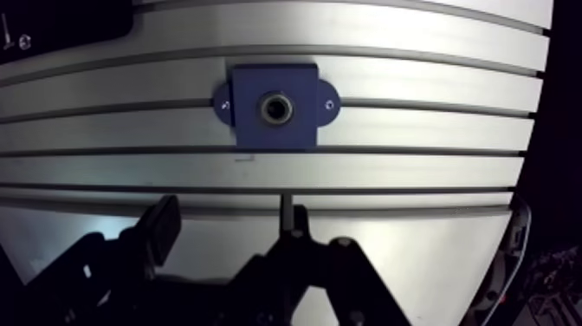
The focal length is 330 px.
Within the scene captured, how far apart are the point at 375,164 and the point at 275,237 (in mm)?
141

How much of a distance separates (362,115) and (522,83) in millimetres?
193

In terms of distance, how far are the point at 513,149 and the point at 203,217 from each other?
37.4 centimetres

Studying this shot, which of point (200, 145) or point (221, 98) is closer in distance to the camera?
point (221, 98)

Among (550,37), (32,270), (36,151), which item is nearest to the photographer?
(550,37)

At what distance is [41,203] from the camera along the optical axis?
37.4cm

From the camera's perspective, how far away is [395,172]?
347mm

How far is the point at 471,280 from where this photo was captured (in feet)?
1.358

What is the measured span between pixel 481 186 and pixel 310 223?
8.39 inches

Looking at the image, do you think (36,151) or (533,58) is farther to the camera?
(36,151)

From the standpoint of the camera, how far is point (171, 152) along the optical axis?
0.342m

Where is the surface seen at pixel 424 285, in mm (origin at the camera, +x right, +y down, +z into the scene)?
(192, 159, 417)

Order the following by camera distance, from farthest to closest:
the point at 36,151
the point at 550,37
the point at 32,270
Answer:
1. the point at 32,270
2. the point at 36,151
3. the point at 550,37

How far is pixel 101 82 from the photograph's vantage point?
0.986 feet

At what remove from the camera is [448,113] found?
312 mm

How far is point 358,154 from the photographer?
337 mm

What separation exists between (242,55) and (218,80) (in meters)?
0.033

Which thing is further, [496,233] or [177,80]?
[496,233]

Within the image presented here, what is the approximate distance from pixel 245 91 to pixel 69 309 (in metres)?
0.226

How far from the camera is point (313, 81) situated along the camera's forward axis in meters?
0.278

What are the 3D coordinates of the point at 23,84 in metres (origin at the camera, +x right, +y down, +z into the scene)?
(-0.318, -0.105, 0.296)

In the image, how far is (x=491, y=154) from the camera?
1.105 ft

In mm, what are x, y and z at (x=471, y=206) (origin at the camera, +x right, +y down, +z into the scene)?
(230, 43, 368)
